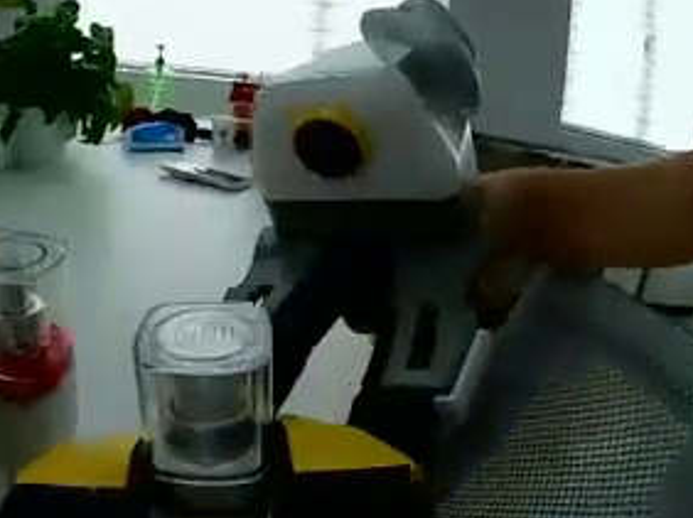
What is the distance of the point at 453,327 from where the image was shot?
0.522 ft

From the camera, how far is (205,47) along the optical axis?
2.199 meters

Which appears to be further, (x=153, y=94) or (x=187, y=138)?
(x=153, y=94)

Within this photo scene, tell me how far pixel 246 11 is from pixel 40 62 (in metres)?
1.646

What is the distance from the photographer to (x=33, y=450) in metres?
0.149

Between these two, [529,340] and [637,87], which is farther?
[637,87]

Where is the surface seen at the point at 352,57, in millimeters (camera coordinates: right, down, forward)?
(4, -66, 165)

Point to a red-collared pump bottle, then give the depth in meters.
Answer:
(18, 310), 0.144 meters

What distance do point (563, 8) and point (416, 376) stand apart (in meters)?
2.625

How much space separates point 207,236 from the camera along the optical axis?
0.664 m

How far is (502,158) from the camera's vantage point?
2279 mm

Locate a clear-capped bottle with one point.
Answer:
(207, 423)

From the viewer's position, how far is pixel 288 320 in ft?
0.594

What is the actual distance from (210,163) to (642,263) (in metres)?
0.979

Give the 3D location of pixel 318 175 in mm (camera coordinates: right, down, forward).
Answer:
(-9, -28, 176)

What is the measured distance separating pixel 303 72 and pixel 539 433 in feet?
0.685

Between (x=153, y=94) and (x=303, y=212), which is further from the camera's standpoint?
(x=153, y=94)

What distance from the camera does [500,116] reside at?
7.722 feet

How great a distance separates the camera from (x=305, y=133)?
164 mm
